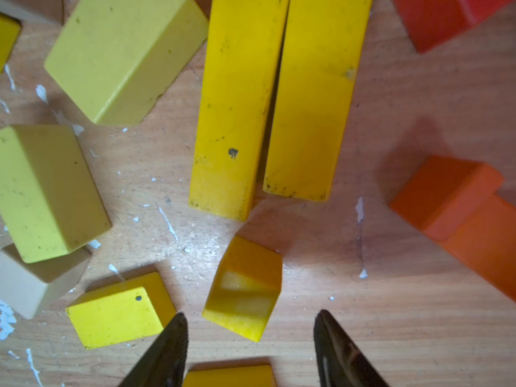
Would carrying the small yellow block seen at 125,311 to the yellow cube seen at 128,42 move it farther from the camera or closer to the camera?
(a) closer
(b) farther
a
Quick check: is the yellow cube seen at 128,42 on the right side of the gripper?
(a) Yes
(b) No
b
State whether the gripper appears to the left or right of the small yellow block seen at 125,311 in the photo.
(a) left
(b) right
b
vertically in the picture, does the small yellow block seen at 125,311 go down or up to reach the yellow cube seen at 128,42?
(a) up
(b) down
a
